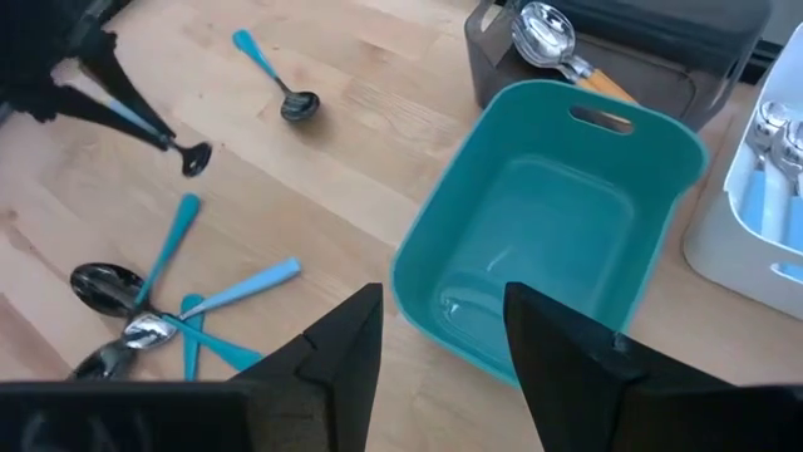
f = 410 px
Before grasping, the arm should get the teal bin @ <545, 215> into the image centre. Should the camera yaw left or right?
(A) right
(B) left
(A) right
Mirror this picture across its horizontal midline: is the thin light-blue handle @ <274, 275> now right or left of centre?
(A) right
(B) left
(B) left
